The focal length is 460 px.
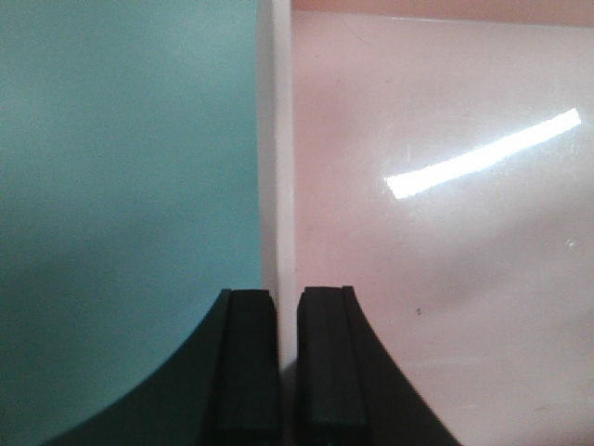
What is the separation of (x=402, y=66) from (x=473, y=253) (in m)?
0.096

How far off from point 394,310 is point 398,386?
143mm

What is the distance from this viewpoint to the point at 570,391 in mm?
215

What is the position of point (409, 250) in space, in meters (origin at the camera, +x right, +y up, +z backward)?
(0.058, -0.023, -0.219)

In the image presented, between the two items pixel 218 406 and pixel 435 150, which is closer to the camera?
pixel 218 406

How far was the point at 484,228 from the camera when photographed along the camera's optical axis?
22.4cm

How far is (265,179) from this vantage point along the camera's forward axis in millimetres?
142

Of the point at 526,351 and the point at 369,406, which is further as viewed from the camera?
the point at 526,351

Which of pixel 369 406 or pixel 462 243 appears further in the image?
pixel 462 243

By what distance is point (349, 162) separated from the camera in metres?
0.216

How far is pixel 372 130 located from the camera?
219 mm

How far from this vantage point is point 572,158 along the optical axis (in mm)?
227

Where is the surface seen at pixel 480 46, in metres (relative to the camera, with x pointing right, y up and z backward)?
(0.094, 0.075, -0.225)

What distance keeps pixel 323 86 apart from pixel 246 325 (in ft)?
0.473

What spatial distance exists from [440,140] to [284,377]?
0.168m

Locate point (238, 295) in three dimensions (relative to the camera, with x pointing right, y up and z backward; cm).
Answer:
(-1.1, -2.1, -10.5)

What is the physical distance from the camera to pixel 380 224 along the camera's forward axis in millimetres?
218

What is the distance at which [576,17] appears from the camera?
206 millimetres

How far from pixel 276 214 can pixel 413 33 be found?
146 millimetres

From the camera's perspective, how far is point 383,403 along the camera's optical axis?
7.2 centimetres
